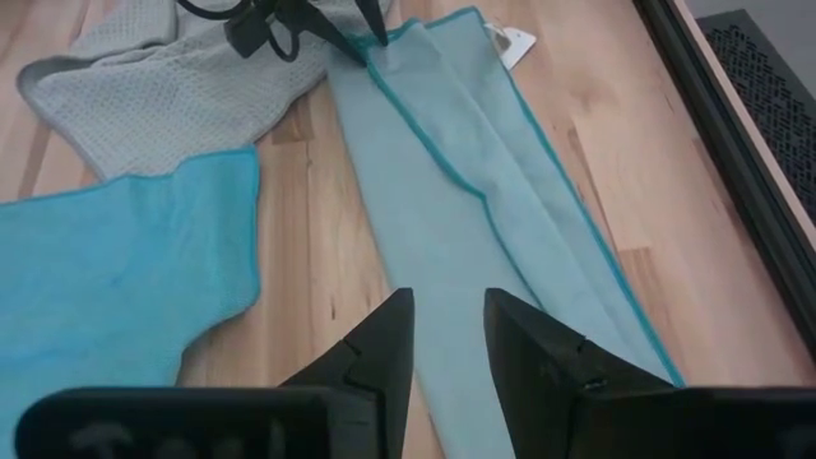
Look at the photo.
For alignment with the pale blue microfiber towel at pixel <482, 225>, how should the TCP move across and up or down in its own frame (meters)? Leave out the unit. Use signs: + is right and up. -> (+0.045, -0.051)
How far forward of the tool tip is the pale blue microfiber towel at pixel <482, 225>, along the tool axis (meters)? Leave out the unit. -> 0.204
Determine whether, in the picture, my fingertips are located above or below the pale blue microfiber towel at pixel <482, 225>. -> below
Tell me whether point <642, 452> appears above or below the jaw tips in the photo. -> below
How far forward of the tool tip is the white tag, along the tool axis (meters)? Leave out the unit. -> 0.331
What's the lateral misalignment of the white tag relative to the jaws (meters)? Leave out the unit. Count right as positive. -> +0.087
